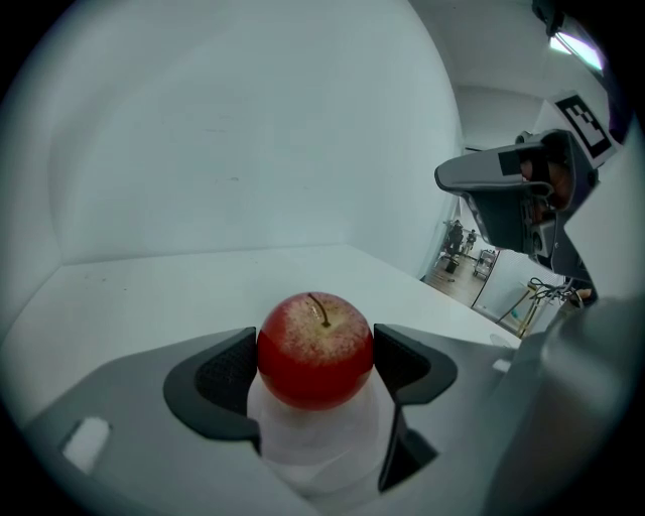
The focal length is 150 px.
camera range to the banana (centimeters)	No banana in this image.
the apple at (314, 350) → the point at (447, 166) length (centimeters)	17.5
